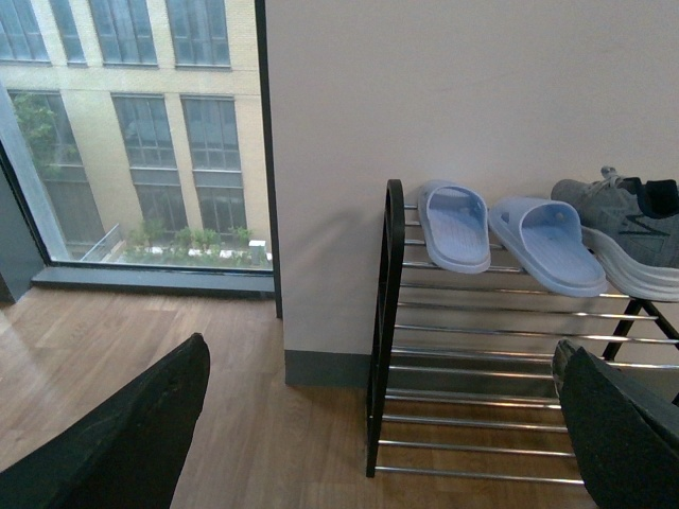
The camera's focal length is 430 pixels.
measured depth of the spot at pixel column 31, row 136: 123.7cm
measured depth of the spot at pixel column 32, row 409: 95.9cm
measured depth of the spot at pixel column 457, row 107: 59.9cm
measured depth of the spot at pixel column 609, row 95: 56.9cm
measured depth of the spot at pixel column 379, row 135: 63.1cm
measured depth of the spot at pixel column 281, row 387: 100.4cm
